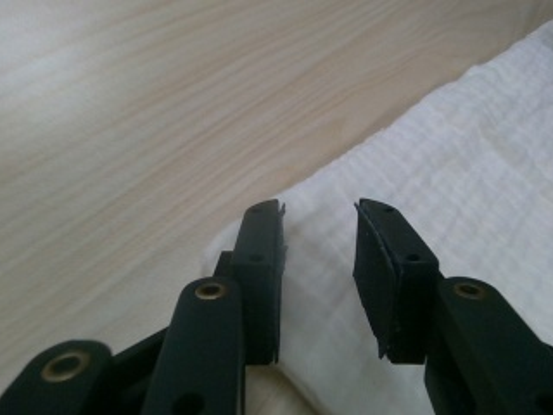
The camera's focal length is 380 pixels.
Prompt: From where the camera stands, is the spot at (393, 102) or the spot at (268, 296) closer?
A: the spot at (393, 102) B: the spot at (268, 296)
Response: B

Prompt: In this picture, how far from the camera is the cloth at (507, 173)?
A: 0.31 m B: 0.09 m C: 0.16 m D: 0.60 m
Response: C

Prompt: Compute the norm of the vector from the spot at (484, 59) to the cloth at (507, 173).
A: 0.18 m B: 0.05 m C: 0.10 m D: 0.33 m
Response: C

